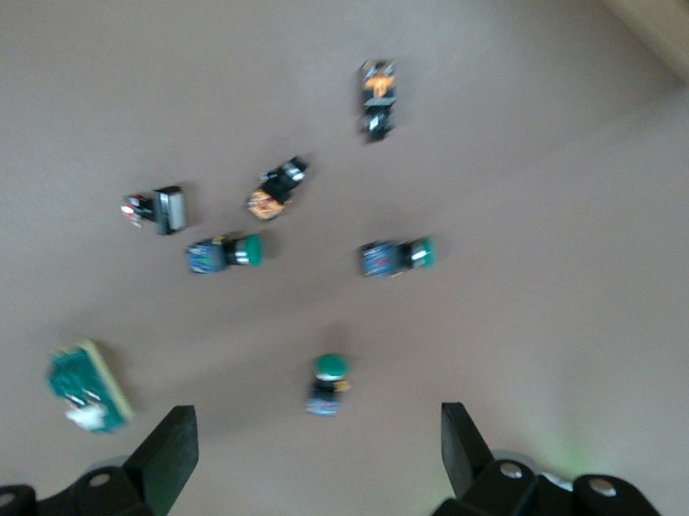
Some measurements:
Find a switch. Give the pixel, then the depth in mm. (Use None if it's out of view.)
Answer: <86, 389>, 506 mm
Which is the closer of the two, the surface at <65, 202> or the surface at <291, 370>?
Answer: The surface at <65, 202>
